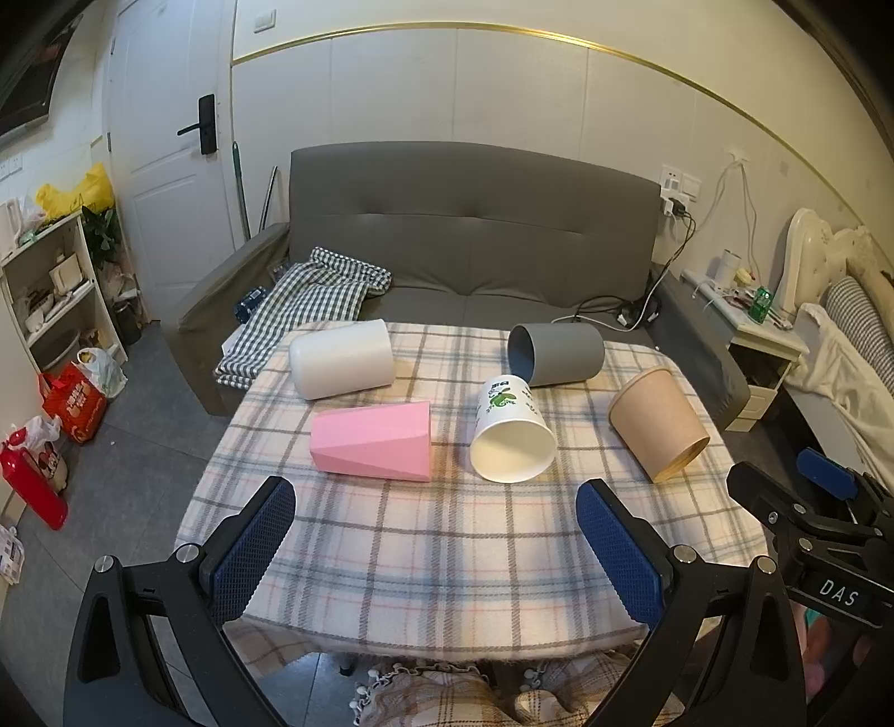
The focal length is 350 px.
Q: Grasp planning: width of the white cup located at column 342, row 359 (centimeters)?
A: Looks like 7 centimeters.
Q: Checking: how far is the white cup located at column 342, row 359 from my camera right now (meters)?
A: Somewhere near 0.33 meters.
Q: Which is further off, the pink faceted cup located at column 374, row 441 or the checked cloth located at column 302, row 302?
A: Farther: the checked cloth
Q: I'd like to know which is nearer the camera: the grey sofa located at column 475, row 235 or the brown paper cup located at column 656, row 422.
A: The brown paper cup is closer.
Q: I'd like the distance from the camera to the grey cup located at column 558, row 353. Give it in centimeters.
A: About 35 centimeters from the camera.
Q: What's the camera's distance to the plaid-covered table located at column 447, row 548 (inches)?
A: Somewhere near 9 inches.
